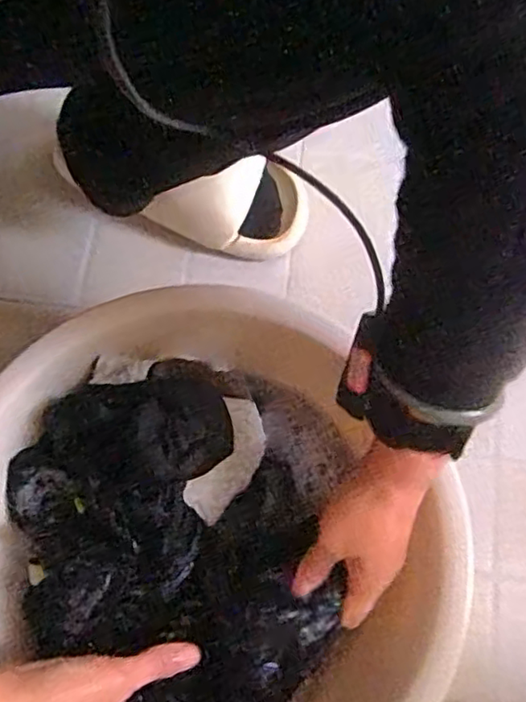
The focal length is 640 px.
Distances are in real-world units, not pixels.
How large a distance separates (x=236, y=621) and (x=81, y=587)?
0.115 meters

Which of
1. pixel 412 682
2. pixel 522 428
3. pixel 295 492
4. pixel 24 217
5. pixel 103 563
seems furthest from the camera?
pixel 24 217

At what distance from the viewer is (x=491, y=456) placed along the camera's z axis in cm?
58.5

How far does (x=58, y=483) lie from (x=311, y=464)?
7.99 inches

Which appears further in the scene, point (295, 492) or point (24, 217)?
point (24, 217)

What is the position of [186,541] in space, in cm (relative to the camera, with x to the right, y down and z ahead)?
(-5.8, 14.3, 47.6)

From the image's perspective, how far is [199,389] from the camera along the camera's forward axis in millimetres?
474

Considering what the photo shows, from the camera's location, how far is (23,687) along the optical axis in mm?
338

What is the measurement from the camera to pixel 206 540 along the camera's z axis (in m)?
0.491

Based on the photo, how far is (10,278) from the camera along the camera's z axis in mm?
646

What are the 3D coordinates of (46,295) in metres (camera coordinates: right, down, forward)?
(-0.219, -0.056, 0.647)

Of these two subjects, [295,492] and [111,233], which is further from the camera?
[111,233]

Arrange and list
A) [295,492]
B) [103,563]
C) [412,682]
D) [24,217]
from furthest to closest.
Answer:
[24,217]
[295,492]
[103,563]
[412,682]

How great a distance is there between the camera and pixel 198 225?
24.27 inches

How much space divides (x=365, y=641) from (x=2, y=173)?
55.1cm

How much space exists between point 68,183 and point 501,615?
1.890 feet

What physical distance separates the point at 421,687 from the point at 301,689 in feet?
0.272

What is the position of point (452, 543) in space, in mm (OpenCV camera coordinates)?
(130, 132, 435)

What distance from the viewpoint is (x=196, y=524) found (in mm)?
481

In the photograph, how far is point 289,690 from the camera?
44.1 cm

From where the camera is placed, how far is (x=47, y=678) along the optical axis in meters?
0.351

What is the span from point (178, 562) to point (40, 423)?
152 millimetres
